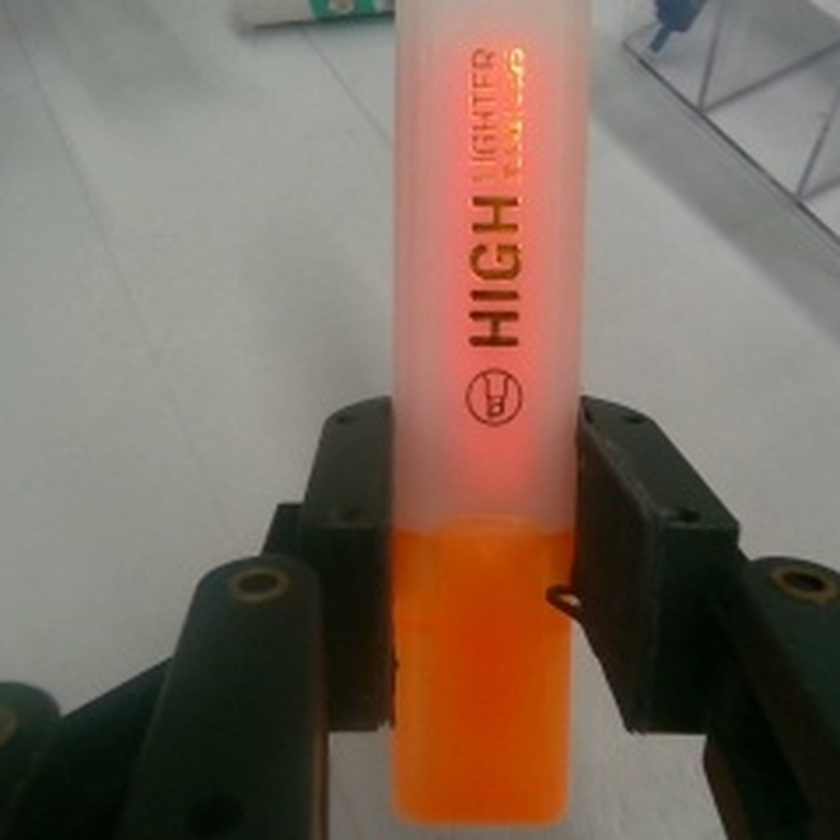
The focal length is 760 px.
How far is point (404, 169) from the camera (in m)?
0.08
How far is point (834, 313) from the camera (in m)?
0.19
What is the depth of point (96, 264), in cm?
23.0
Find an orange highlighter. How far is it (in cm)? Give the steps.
Location: (491, 54)
Edge pixels: (397, 411), (575, 413)
Size in pixels = sqrt((575 - 397)^2 + (413 - 411)^2) = 178 px
True size ≈ 1.9 cm
Depth = focal length * true size / size in pixels = 760 * 1.9 / 178 = 8.1 cm
